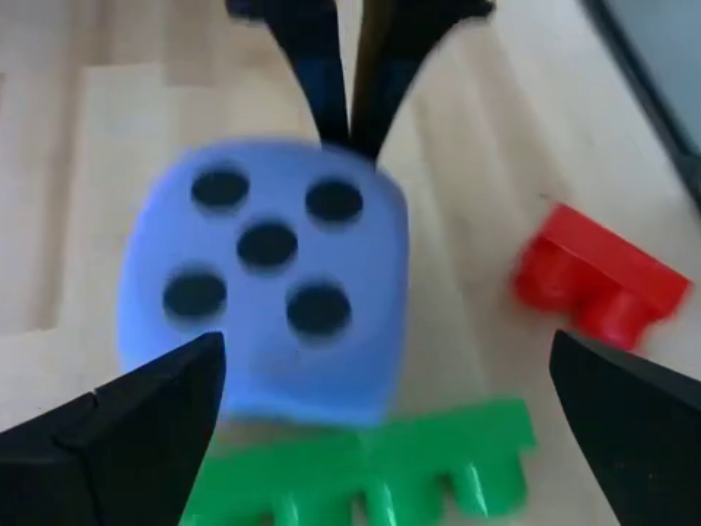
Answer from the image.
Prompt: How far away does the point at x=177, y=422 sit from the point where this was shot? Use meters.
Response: 0.082

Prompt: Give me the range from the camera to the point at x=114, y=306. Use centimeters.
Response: 20.4

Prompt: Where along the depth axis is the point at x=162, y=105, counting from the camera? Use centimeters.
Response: 25.6

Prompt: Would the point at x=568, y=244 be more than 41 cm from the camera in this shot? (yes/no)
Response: No.

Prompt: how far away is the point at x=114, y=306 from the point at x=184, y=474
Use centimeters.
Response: 14.1

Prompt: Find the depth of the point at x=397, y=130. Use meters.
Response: 0.260

